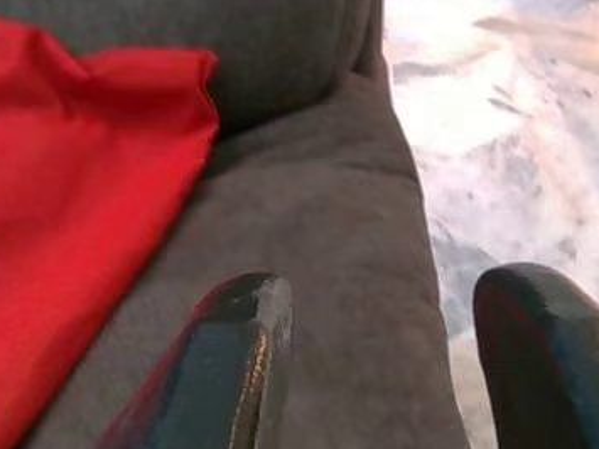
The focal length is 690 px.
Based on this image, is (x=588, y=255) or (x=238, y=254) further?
(x=588, y=255)

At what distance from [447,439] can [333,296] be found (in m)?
0.092

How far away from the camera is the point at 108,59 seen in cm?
44.8

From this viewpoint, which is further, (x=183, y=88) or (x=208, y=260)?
(x=183, y=88)

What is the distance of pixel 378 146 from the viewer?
0.488 meters

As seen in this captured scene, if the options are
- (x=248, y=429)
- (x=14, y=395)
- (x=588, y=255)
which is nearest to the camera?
(x=248, y=429)

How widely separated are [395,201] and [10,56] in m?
0.256

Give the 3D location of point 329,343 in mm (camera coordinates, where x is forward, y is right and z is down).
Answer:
(325, 15, 57)

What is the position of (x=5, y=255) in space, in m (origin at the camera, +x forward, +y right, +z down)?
(0.364, -0.154, 0.016)

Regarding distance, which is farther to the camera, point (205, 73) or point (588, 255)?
point (588, 255)

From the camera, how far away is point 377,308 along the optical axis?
353 millimetres

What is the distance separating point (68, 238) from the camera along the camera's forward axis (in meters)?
0.383

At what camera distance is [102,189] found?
416mm

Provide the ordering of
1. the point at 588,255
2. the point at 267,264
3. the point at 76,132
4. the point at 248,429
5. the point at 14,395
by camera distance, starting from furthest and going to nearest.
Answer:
the point at 588,255
the point at 76,132
the point at 267,264
the point at 14,395
the point at 248,429

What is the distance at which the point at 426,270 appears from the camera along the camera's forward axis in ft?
1.329

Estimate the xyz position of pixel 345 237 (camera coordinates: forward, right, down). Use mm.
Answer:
(394, 26, 7)

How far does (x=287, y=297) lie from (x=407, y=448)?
0.219 m

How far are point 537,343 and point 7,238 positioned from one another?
0.347 m

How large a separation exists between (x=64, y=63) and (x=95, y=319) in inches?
6.98

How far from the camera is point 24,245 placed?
37.2 cm

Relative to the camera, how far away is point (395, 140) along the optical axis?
1.648ft

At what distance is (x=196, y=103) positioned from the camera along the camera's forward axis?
1.481 feet

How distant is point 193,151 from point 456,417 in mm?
240
